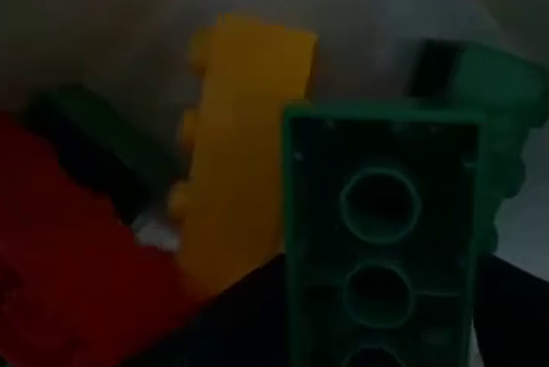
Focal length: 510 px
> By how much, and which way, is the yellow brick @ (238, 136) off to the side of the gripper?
Left by 3.1 cm.
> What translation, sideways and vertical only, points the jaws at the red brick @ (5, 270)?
Left by 7.0 cm, up by 1.0 cm.
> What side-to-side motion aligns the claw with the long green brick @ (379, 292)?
Left by 0.3 cm.
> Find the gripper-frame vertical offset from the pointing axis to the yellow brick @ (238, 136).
Up by 2.9 cm.
